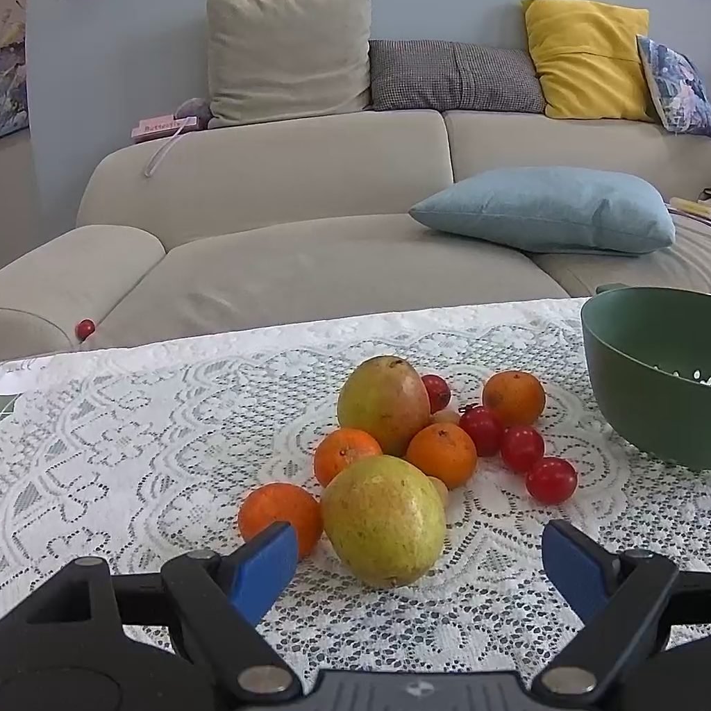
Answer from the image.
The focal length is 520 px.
Between the yellow-green fruit at 382,511 and the small red fruit at 479,423, the greater distance from the camera belongs to the small red fruit.
The breadth of the yellow-green fruit at 382,511 is about 2.3 inches.
